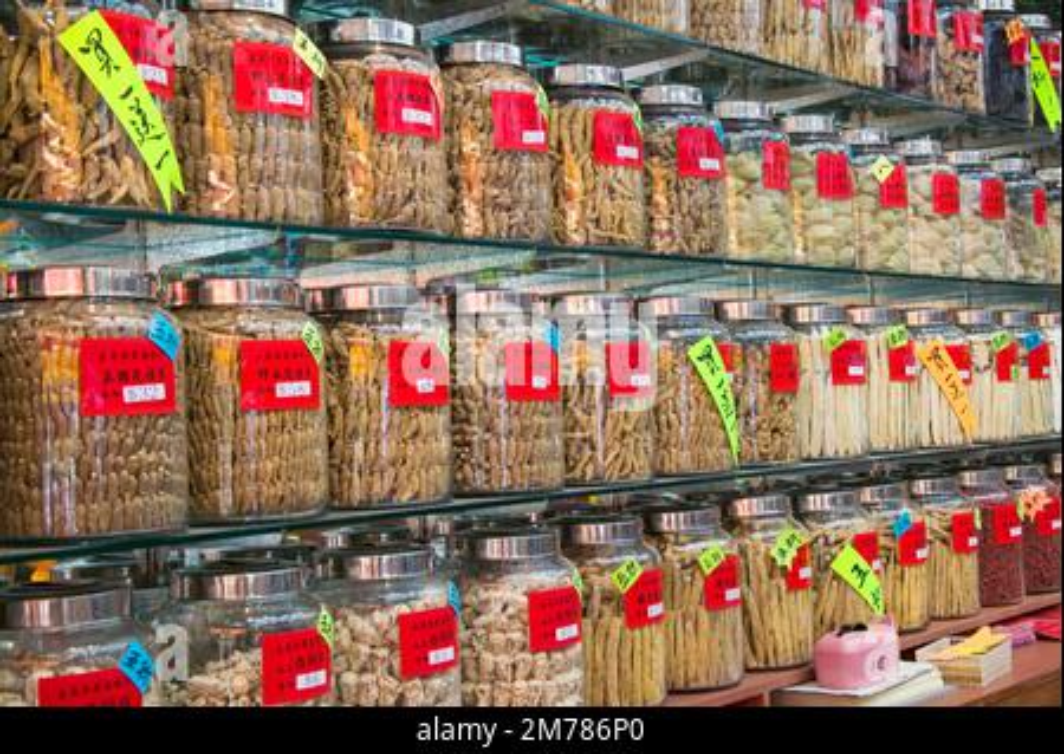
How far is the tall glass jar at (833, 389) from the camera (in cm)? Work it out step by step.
Endpoints: (824, 303), (839, 457)
Real span ≈ 25.4 cm
Span in the image = √((839 − 824)² + (457 − 303)²) = 155 px
Focal length ≈ 1610 px
Distance = focal length × real span ÷ span in the image = 1610 × 25.4 ÷ 155 = 263.8 cm
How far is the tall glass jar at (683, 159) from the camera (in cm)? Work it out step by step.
Endpoints: (678, 83), (692, 255)
Real span ≈ 25.2 cm
Span in the image = √((692 − 678)² + (255 − 83)²) = 173 px
Distance = focal length × real span ÷ span in the image = 1610 × 25.2 ÷ 173 = 234.5 cm
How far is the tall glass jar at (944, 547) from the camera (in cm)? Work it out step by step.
Endpoints: (940, 475), (963, 618)
Real span ≈ 25.6 cm
Span in the image = √((963 − 940)² + (618 − 475)²) = 145 px
Distance = focal length × real span ÷ span in the image = 1610 × 25.6 ÷ 145 = 284.2 cm
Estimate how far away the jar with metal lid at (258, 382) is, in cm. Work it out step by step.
Endpoints: (242, 274), (264, 517)
Real span ≈ 25.2 cm
Span in the image = √((264 − 242)² + (517 − 274)²) = 244 px
Distance = focal length × real span ÷ span in the image = 1610 × 25.2 ÷ 244 = 166.3 cm
